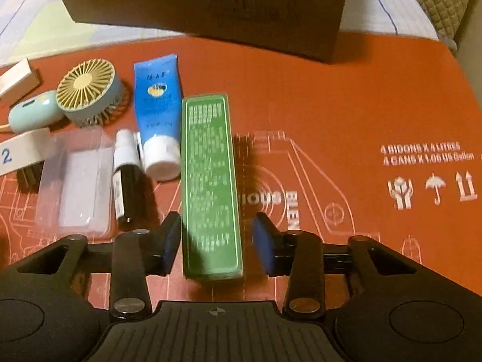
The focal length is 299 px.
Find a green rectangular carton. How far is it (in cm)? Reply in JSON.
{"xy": [211, 186], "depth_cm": 14.3}
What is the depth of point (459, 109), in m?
0.23
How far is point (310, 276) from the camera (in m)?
0.07
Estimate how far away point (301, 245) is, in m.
0.09
